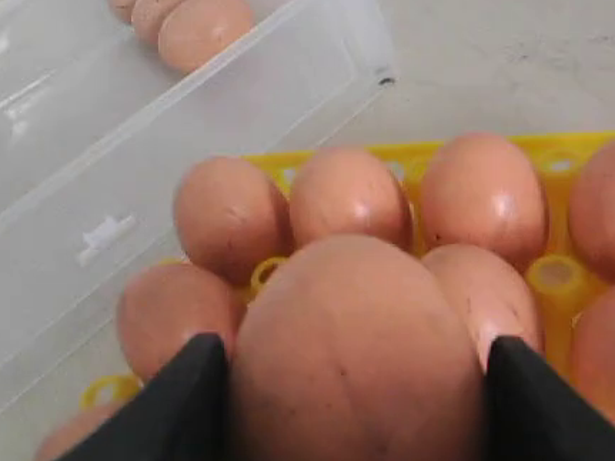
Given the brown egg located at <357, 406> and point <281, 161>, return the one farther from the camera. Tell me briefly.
Looks like point <281, 161>.
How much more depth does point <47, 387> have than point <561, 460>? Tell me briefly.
About 9.2 inches further away.
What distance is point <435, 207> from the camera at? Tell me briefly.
About 8.5 inches from the camera.
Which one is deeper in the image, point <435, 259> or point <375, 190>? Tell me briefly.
Point <375, 190> is farther.
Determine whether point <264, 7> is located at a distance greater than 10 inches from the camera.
Yes
